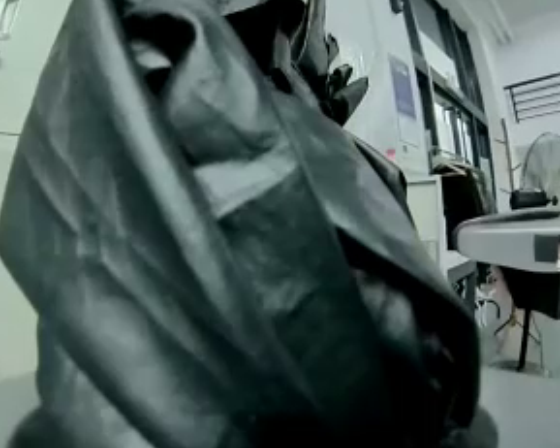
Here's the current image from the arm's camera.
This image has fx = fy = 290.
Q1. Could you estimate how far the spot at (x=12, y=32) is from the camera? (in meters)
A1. About 0.313m.

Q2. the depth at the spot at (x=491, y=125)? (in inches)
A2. Somewhere near 161.2in.

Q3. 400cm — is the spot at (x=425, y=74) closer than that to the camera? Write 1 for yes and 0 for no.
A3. 1

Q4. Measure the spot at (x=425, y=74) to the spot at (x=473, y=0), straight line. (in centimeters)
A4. approx 285.8cm

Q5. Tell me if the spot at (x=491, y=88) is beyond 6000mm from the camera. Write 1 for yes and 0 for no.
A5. 0

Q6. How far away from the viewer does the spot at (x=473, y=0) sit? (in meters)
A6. The camera is 3.611m from the spot at (x=473, y=0).

